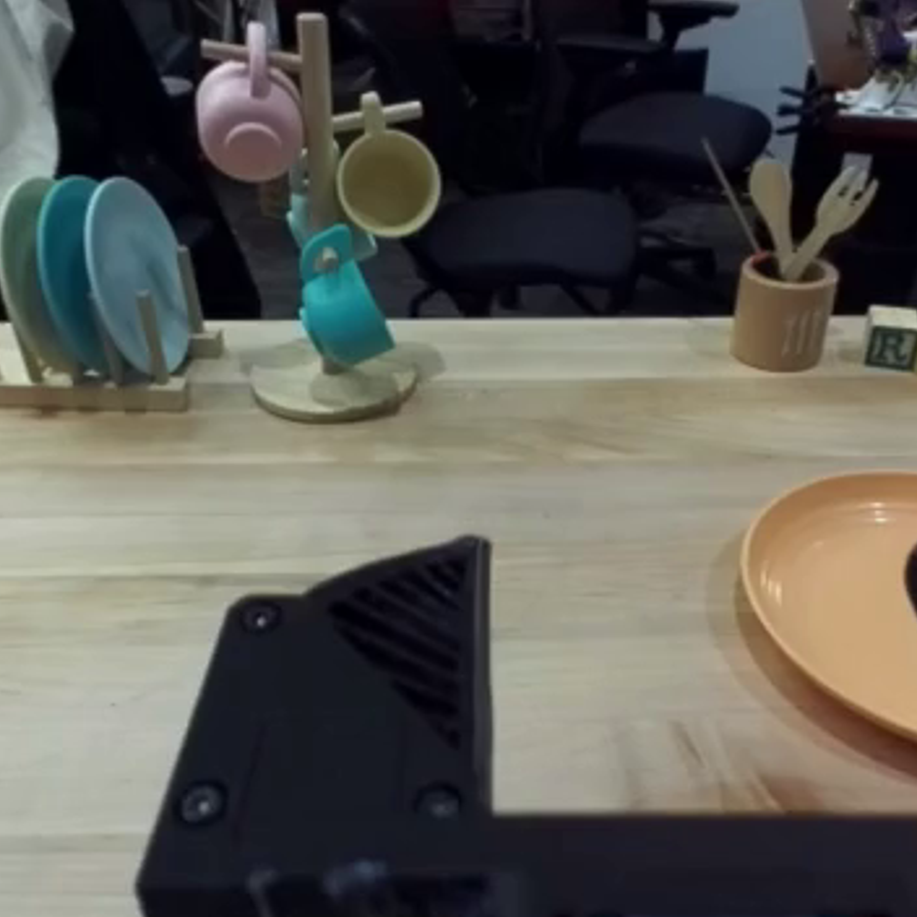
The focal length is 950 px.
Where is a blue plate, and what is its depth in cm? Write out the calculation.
Position in the image: (63, 267)
Edges: (65, 178), (73, 355)
Size in pixels = sqrt((73 - 65)^2 + (355 - 178)^2) = 177 px
Actual size: about 9.8 cm
Distance from the camera = focal length * actual size / size in pixels = 950 * 9.8 / 177 = 52.6 cm
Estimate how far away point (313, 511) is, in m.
0.49
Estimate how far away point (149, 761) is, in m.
0.36
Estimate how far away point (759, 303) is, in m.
0.59
